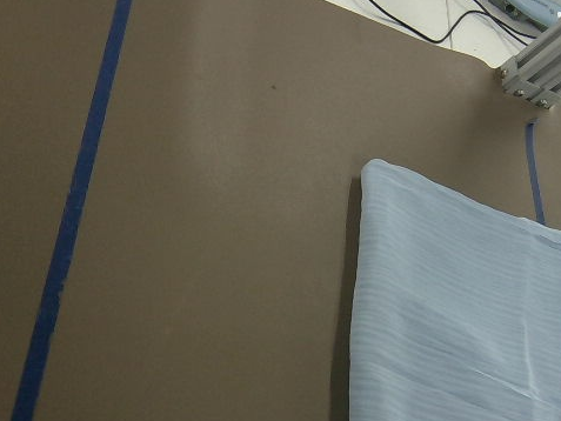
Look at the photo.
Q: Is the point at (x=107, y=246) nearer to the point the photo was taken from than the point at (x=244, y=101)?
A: Yep.
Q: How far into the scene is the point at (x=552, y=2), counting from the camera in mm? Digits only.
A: 829
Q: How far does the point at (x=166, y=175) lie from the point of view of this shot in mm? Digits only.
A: 369
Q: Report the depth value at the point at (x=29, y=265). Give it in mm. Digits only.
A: 313
